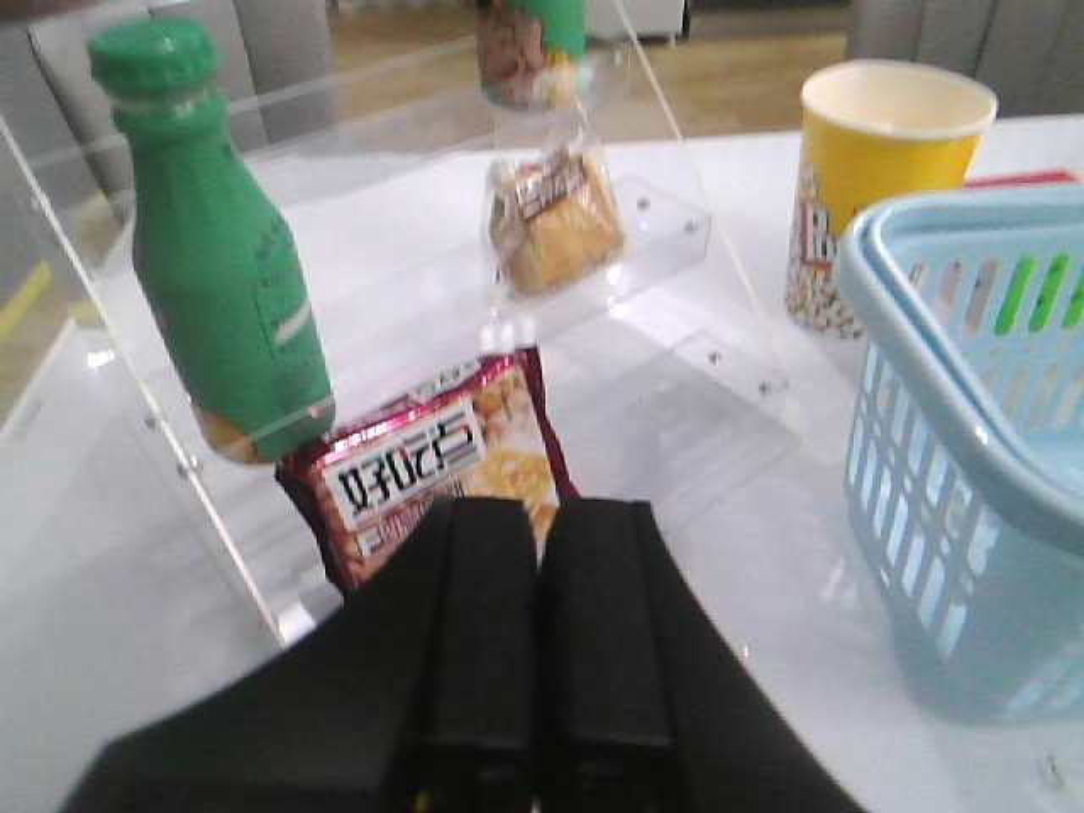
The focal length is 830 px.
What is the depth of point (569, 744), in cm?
7.1
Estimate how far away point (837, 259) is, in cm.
39.8
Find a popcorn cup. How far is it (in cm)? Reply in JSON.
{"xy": [890, 127], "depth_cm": 52.5}
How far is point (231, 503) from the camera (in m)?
0.53
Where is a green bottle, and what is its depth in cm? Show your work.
Pixel: (215, 263)
Endpoints: (135, 267), (275, 210)
Span in pixels = sqrt((275 - 135)^2 + (267 - 210)^2) = 151 px
Actual span ≈ 6.0 cm
Distance = focal length * actual span / span in pixels = 830 * 6.0 / 151 = 33.0 cm
